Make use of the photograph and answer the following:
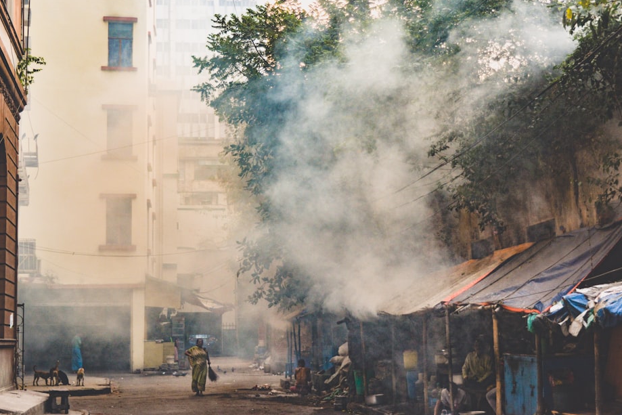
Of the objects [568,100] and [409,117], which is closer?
[568,100]

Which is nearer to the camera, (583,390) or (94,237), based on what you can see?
(583,390)

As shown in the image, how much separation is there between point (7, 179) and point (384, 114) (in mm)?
6792

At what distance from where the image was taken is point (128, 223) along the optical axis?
2916 centimetres

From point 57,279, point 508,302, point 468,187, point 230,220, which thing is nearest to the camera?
point 508,302

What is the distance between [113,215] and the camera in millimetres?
29255

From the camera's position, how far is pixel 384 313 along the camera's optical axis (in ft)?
45.0

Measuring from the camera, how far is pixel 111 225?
1150 inches

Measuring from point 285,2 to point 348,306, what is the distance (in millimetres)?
7486

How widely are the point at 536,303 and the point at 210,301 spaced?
31756mm

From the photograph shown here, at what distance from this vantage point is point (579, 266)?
9.35 metres

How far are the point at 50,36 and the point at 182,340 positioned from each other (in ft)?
56.5

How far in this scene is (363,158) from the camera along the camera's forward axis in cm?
1569

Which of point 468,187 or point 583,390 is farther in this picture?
point 468,187

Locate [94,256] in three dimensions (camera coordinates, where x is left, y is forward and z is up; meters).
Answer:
(7.90, 28.60, -1.78)

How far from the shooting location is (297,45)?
1775cm

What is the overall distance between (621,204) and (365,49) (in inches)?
298

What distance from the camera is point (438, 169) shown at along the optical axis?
48.1 feet

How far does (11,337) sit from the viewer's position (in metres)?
13.8

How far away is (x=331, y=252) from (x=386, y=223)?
190cm

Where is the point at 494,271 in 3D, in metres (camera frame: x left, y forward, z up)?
(-2.78, 11.87, -0.97)

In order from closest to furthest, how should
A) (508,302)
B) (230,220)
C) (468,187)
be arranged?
(508,302) → (468,187) → (230,220)

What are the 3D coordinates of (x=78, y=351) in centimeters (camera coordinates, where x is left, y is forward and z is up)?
(785, 2653, -487)
